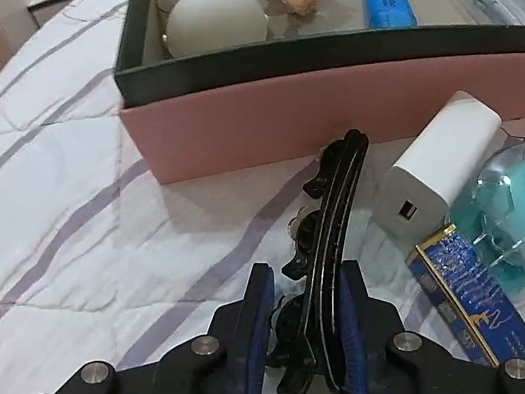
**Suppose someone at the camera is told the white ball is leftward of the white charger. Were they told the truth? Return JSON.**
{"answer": "yes"}

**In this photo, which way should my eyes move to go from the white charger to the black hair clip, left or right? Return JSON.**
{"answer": "left"}

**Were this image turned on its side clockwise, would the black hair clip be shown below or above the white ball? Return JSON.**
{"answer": "below"}

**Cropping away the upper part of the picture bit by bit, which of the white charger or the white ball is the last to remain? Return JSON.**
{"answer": "the white charger"}

